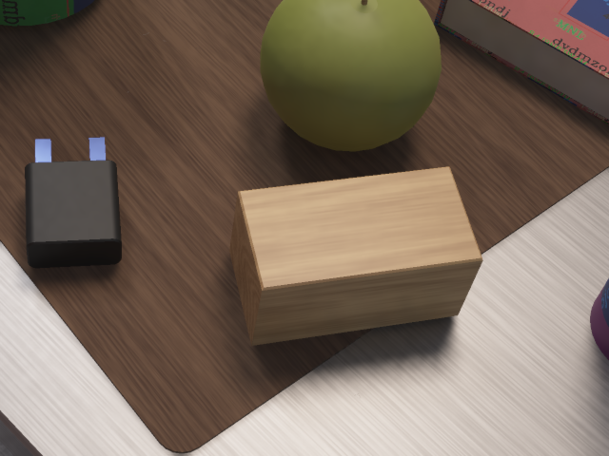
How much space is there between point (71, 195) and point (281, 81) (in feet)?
0.31

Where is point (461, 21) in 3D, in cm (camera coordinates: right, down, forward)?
(7.3, -9.7, 59.0)

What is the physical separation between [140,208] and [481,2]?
185mm

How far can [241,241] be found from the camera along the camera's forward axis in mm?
483

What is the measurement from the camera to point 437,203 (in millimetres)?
485

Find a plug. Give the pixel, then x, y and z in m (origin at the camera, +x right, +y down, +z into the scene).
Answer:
(72,209), at (-0.091, -0.007, 0.493)

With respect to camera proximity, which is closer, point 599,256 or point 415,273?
point 415,273

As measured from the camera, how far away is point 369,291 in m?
0.47

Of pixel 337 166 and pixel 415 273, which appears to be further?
pixel 337 166

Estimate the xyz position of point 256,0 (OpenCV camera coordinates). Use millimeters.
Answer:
(-23, -108, 593)

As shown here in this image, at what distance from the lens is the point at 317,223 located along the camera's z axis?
0.47 m

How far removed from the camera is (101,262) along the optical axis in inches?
19.67

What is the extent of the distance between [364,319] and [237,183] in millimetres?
85

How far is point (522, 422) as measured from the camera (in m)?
0.49

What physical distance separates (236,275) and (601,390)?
0.15 m

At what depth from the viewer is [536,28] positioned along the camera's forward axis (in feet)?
1.87

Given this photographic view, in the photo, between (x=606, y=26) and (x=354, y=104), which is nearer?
(x=354, y=104)

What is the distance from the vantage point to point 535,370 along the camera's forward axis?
19.76 inches
